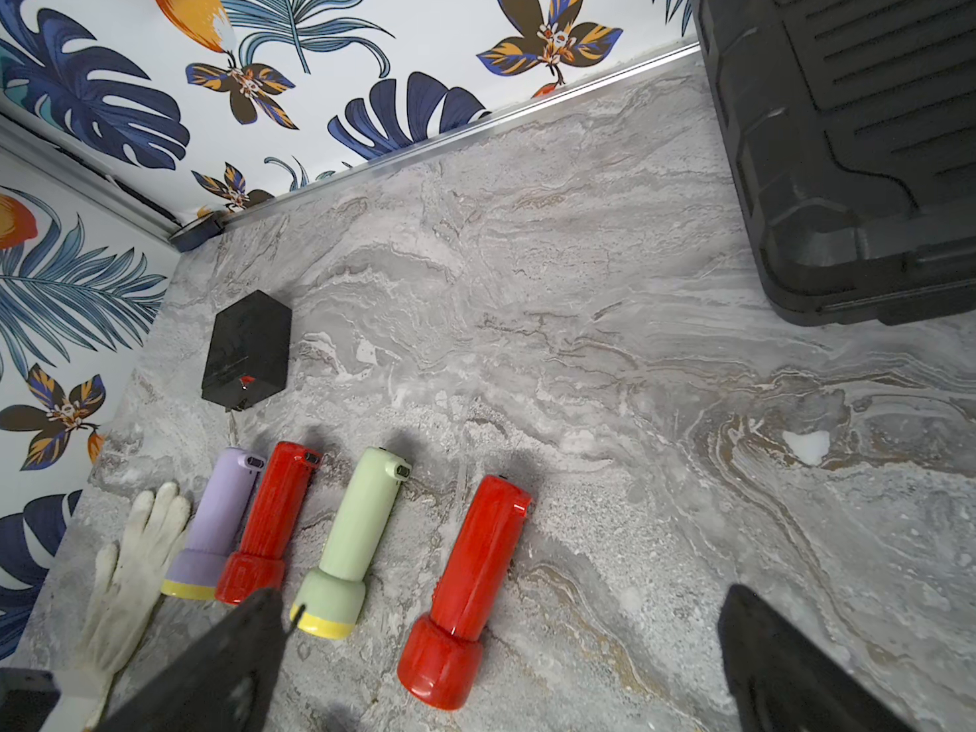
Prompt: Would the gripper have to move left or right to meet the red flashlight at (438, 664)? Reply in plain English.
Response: Left, I think.

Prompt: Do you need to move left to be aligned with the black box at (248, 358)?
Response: Yes.

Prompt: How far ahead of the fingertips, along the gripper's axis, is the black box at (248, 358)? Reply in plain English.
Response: 33.2 centimetres along the approach axis.

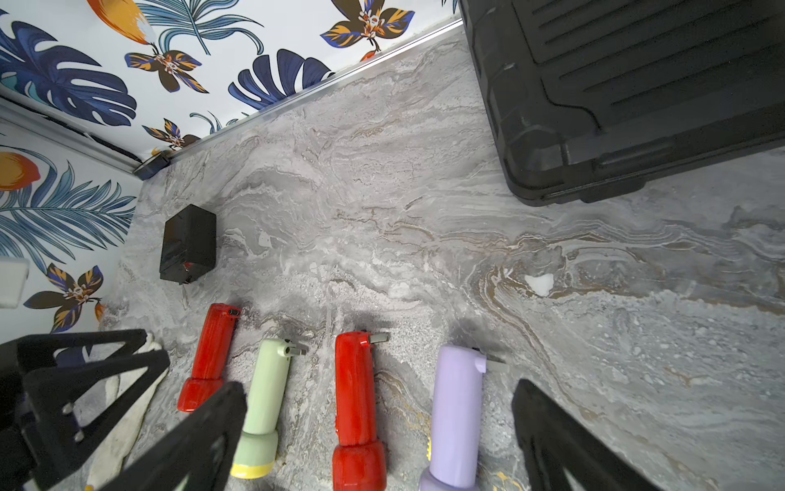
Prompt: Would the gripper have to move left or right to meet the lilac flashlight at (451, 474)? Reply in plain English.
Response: Right, I think.

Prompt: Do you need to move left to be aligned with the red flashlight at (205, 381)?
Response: Yes.

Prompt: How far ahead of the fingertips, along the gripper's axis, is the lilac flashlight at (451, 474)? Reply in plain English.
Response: 4.6 centimetres along the approach axis.

